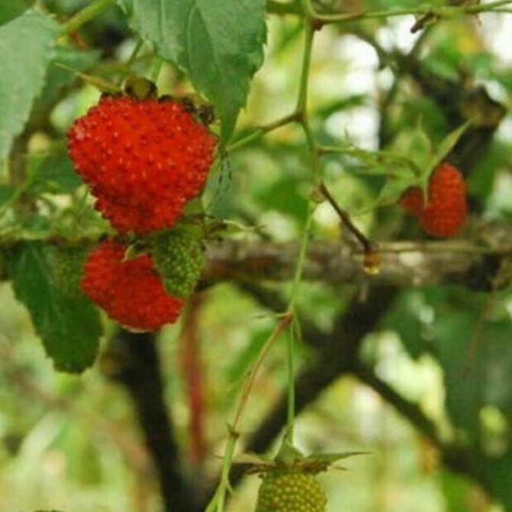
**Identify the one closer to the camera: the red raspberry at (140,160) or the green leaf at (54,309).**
red raspberry

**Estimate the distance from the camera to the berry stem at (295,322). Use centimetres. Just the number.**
34.8

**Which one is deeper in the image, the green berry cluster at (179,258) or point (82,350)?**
point (82,350)

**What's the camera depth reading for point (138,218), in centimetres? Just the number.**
32.0

